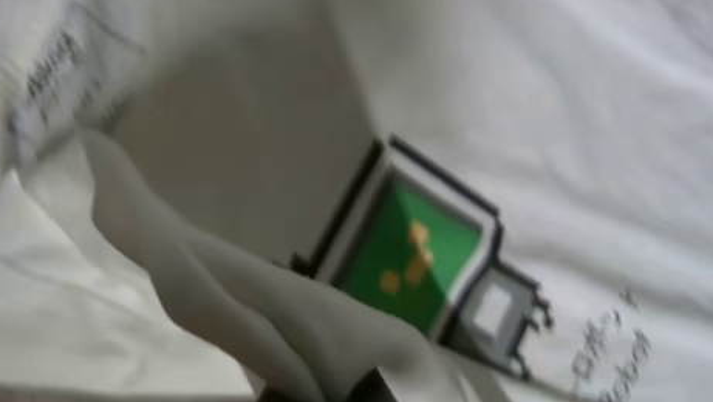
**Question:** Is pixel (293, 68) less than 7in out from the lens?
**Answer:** No.

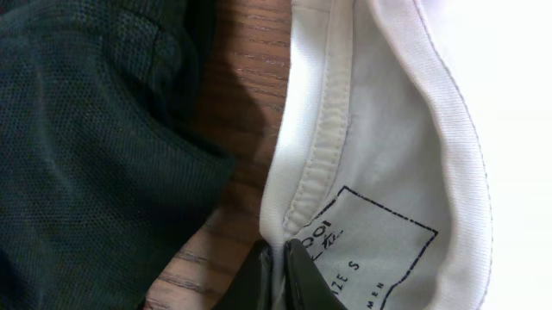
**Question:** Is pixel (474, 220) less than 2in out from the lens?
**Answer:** No.

